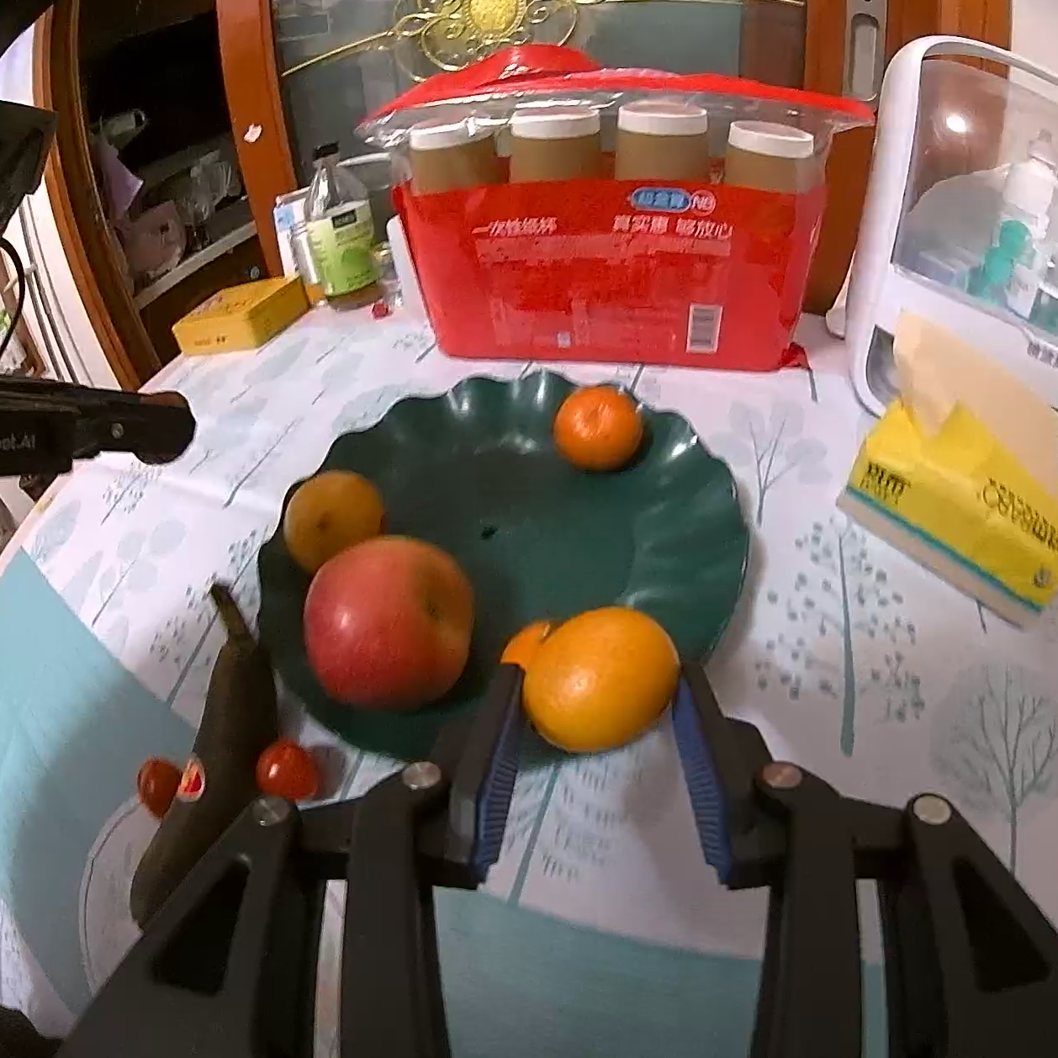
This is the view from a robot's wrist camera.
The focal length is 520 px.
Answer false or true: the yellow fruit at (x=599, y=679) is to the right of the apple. true
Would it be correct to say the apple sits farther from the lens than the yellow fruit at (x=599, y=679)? yes
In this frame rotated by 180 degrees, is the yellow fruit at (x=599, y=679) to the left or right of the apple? left
